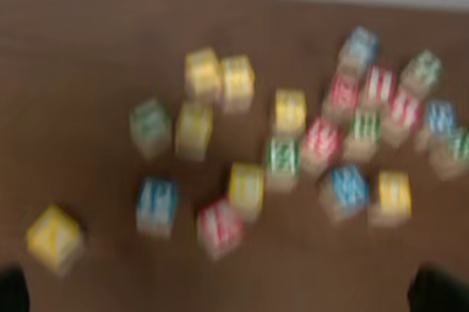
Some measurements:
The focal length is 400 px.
[request] Suppose the right side of the image were blacked out. Would the block at (54, 236) be hidden?
[reply] no
[request] Pushing the yellow cube at (203, 69) away from the block at (54, 236): right or left, camera view?
[reply] right
